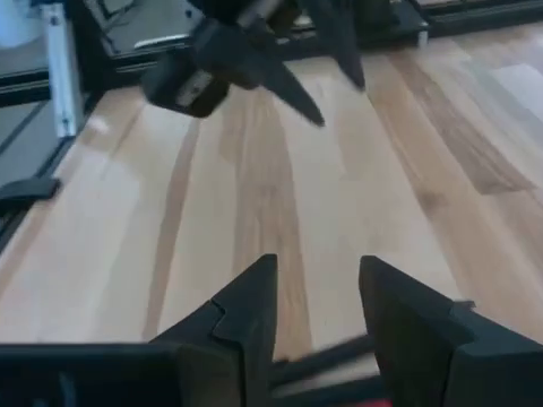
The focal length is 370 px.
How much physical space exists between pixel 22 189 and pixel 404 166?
336 mm

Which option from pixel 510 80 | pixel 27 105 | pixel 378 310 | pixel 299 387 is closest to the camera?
pixel 378 310

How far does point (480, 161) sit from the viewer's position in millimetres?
282

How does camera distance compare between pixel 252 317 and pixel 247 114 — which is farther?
pixel 247 114

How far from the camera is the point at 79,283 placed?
25.7 cm

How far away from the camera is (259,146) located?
34.5 cm

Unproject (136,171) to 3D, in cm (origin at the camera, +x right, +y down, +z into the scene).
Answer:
(-12.6, -3.0, 34.7)

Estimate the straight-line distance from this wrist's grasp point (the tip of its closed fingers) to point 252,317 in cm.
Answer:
4.5

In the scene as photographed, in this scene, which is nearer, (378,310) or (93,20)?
(378,310)

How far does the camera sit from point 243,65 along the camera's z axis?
207mm

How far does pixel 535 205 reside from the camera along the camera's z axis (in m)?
0.24

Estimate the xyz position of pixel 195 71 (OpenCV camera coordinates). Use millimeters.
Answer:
(-48, -83, 233)

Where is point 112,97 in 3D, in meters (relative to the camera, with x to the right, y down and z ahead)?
(-0.205, -0.137, 0.481)

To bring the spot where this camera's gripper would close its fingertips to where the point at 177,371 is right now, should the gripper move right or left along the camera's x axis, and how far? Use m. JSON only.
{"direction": "left", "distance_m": 0.024}

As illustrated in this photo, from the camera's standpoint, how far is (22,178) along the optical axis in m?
0.37

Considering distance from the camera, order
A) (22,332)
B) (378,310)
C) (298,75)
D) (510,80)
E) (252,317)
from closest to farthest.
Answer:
(252,317)
(378,310)
(22,332)
(510,80)
(298,75)

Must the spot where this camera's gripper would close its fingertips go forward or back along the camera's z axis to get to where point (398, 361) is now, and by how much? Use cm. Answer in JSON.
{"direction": "back", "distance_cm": 3.1}

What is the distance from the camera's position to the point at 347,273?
22.7cm

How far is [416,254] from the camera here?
229mm

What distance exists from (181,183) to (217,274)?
0.359 feet

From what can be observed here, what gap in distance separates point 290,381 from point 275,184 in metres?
0.16

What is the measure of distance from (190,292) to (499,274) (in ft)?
0.62

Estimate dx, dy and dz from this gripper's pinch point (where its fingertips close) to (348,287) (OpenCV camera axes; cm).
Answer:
(3.2, 3.2, 11.1)

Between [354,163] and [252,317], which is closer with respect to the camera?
[252,317]

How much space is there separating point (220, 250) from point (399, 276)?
0.18 meters

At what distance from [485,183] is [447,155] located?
42 millimetres

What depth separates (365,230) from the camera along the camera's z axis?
250mm
